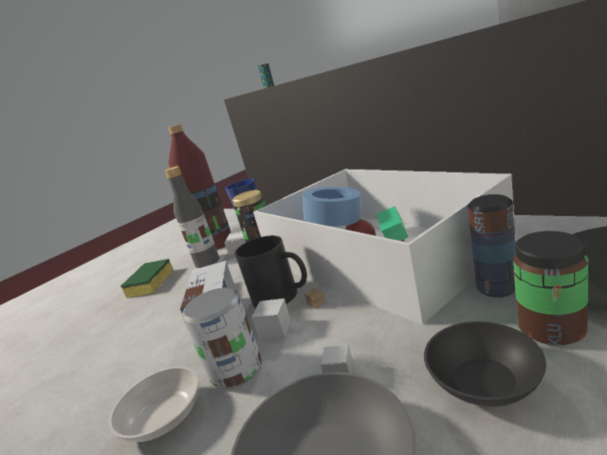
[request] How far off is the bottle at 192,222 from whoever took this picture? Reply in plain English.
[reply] 0.851 meters.
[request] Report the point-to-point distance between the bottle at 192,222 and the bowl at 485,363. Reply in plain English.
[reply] Somewhere around 0.636 meters.
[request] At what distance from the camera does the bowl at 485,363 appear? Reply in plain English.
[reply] Roughly 0.426 meters from the viewpoint.
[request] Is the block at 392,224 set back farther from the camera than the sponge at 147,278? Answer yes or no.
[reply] No.
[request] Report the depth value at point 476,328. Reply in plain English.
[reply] 0.444 meters.
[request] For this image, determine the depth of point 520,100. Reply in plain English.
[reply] It's roughly 0.907 meters from the lens.
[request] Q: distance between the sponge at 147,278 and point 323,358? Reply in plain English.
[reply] 0.519 meters or so.
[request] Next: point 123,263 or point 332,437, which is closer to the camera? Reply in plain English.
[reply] Point 332,437 is closest.
